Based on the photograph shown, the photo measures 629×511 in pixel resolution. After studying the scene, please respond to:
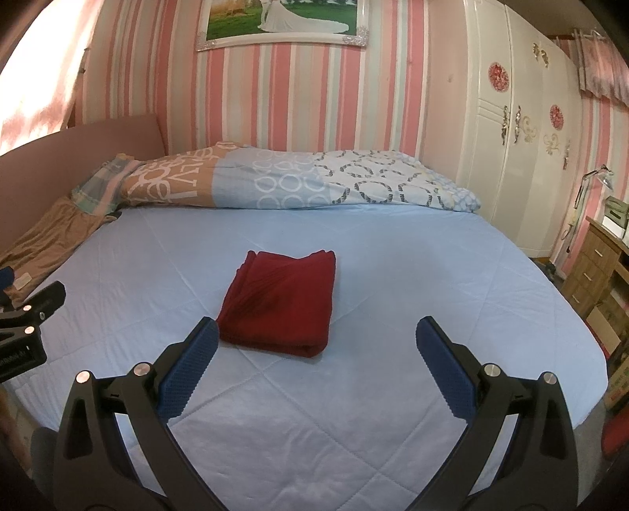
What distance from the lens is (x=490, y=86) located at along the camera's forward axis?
942 mm

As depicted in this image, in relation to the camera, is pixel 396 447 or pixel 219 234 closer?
pixel 396 447

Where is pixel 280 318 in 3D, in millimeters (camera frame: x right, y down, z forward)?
(-59, 117, 414)

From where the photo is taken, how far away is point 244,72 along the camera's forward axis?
1.44 meters

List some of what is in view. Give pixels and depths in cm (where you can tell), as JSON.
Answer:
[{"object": "blue bedsheet", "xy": [413, 283], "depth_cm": 58.3}, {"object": "folded duvet", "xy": [275, 181], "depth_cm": 95.9}, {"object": "wardrobe", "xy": [523, 149]}]

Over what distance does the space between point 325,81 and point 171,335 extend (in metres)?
1.86

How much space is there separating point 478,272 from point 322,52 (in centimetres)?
178.8

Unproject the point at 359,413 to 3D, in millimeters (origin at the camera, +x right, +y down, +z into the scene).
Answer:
(67, 240, 298)

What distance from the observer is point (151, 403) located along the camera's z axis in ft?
0.16

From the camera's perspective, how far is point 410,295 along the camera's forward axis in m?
0.54

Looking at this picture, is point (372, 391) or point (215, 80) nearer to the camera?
point (372, 391)

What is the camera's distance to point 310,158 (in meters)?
1.23

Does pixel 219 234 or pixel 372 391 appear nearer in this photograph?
pixel 372 391

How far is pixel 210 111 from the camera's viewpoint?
1585mm

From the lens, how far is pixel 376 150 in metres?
1.75

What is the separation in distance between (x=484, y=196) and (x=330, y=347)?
155.3cm

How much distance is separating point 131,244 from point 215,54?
165.3cm

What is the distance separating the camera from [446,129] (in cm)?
133.3
